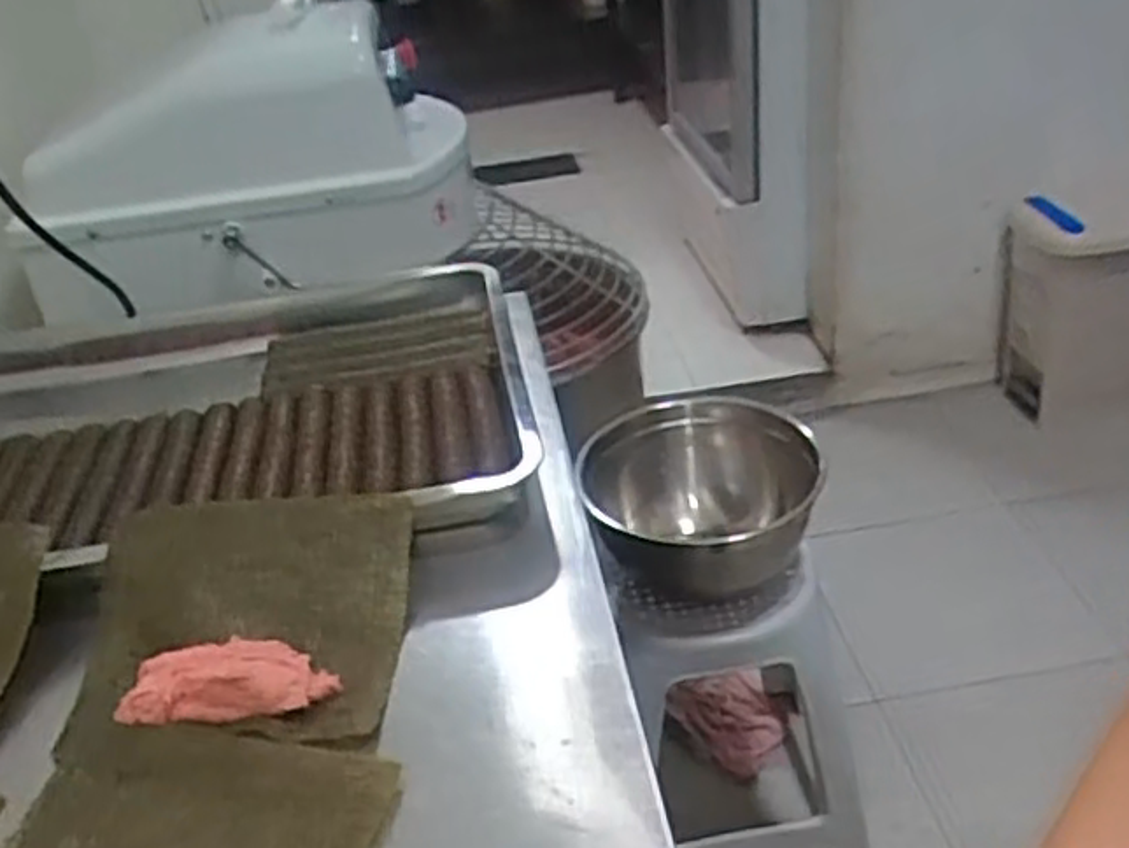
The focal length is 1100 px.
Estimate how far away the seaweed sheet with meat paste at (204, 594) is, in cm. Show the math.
Endpoints: (98, 623), (407, 623)
Physical size ≈ 19.6 cm
Size in pixels = 407 - 98 = 309 px
Depth = focal length · physical size / size in pixels = 1100 · 19.6 / 309 = 69.8 cm
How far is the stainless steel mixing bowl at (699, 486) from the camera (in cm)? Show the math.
Endpoints: (577, 482), (824, 482)
Physical size ≈ 28.8 cm
Size in pixels = 824 - 577 = 247 px
Depth = focal length · physical size / size in pixels = 1100 · 28.8 / 247 = 128.3 cm
